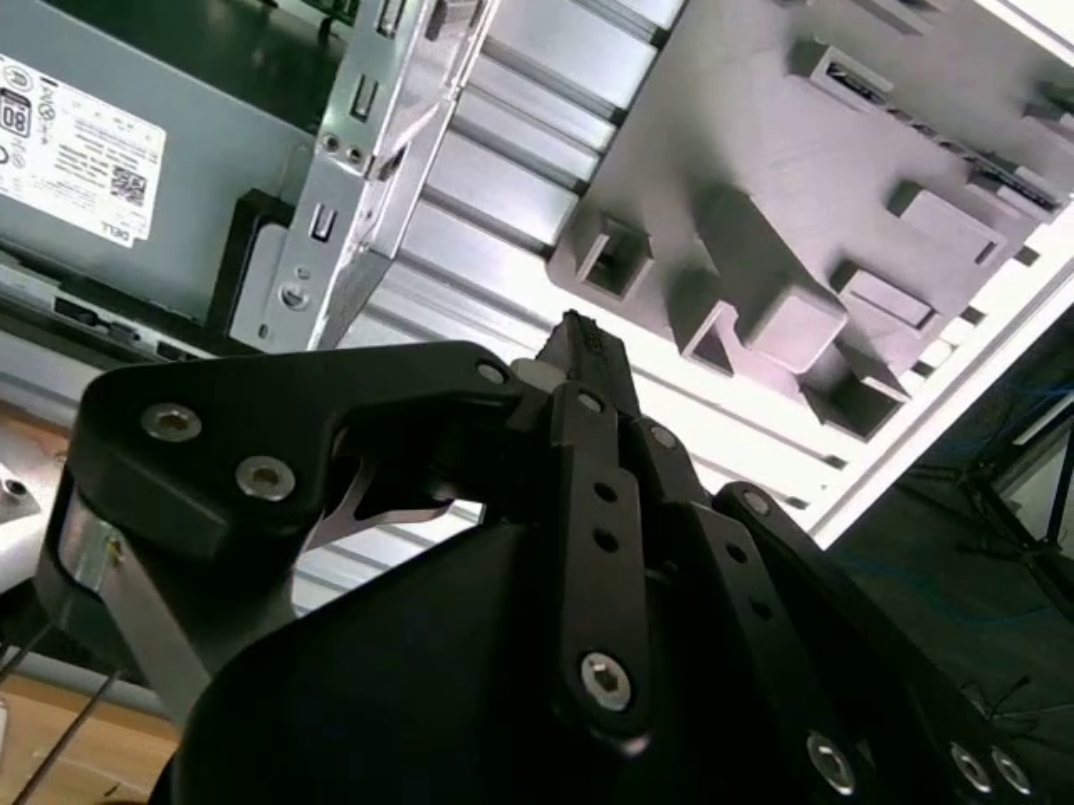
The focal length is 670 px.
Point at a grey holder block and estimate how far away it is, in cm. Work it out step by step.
Pixel: (841, 76)
Edge pixels: (793, 47), (883, 103)
Size in the image = sqrt((883 - 793)^2 + (103 - 47)^2) = 106 px
Real size: about 4.9 cm
Distance from the camera = focal length * real size / size in the image = 670 * 4.9 / 106 = 31.0 cm
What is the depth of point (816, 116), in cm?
32.0
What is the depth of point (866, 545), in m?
1.560
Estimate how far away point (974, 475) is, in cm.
129.2
